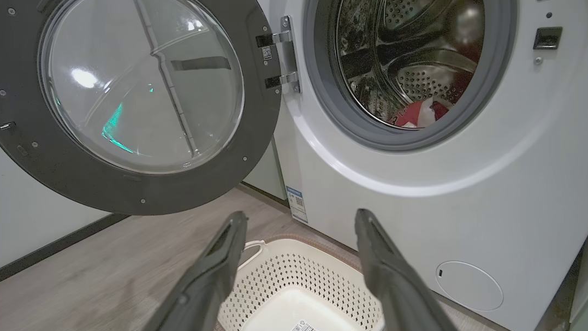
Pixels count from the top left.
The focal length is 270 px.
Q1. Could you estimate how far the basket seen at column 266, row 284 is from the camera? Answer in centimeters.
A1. 59.0 cm

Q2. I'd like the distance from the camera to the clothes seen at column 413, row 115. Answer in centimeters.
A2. 59.9 cm

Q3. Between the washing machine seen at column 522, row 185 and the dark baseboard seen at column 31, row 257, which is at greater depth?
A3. the dark baseboard

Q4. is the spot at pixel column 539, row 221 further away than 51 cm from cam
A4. no

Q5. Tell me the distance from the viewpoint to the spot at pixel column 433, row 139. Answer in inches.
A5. 16.5 in

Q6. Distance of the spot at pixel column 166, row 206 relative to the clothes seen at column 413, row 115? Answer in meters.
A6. 0.557 m

